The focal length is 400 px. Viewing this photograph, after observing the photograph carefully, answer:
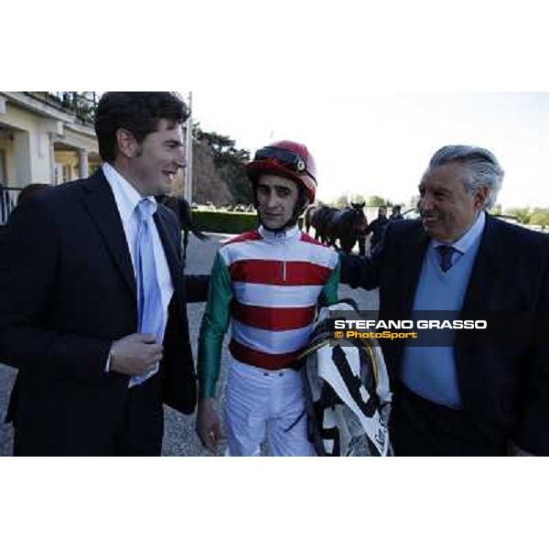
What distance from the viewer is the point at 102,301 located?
4.44 ft

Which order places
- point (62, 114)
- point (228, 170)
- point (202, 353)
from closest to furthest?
point (202, 353), point (62, 114), point (228, 170)

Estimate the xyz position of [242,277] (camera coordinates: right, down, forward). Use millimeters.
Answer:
(-139, 14, 1728)

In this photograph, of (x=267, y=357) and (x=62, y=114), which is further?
(x=62, y=114)

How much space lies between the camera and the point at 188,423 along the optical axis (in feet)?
9.98

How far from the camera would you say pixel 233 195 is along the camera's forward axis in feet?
133

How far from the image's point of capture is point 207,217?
20.0 m

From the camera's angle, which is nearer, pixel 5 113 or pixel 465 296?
pixel 465 296

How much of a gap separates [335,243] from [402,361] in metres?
10.1

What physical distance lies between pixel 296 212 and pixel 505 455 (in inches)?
52.6

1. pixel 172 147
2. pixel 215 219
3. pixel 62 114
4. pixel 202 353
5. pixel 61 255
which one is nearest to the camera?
pixel 61 255

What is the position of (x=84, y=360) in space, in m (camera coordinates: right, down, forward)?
(-0.62, 0.28, 1.31)

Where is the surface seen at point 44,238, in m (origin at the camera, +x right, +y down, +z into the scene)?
(-0.70, -0.11, 1.23)

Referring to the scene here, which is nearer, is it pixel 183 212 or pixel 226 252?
pixel 226 252

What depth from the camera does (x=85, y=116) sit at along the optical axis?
36.4ft

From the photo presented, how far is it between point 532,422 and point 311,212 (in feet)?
44.7

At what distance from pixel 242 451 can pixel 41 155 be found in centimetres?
1051

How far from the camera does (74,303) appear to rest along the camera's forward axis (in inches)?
52.4

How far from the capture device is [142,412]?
64.7 inches

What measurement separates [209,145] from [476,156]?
4319 cm

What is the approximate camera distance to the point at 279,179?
5.63 ft

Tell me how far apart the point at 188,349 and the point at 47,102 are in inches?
327

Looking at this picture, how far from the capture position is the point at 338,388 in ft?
5.15
